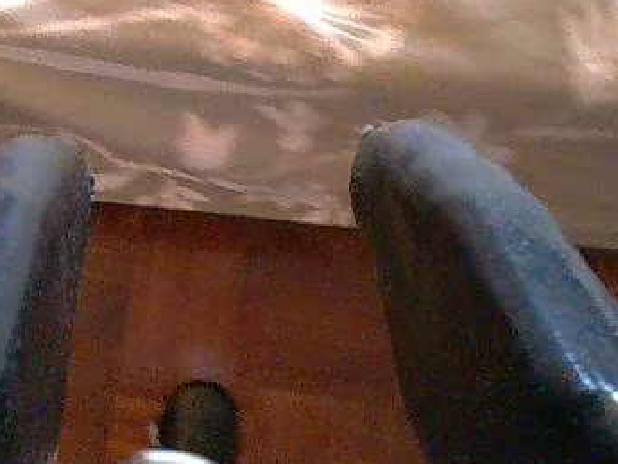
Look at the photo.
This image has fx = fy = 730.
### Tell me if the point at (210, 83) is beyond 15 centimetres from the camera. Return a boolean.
true

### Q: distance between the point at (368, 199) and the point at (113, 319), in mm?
614 millimetres

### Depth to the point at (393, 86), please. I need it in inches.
13.0 inches

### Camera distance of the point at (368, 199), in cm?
10.1 centimetres

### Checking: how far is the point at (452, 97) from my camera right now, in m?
0.339 metres

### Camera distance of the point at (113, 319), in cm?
67.6 centimetres

